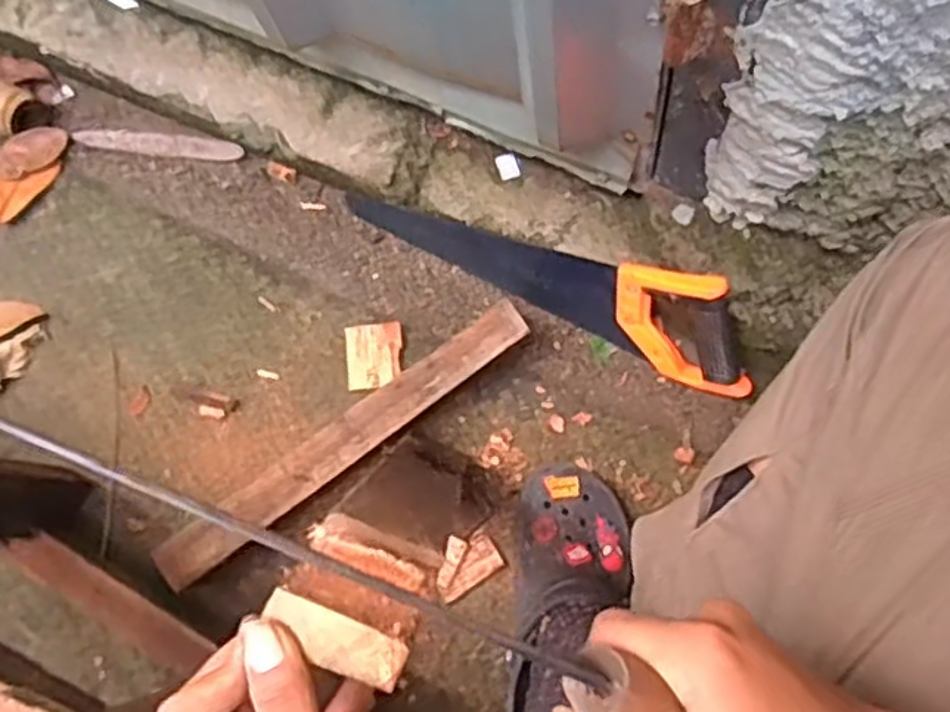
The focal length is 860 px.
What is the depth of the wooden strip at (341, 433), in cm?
76.3
